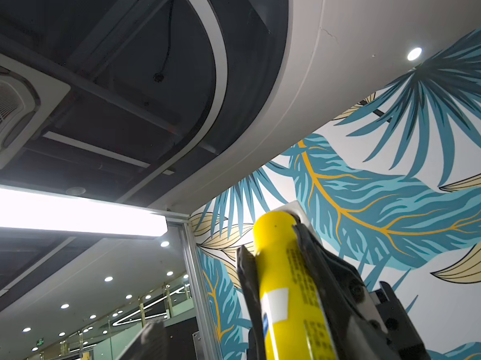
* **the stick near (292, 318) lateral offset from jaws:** 13 mm to the right
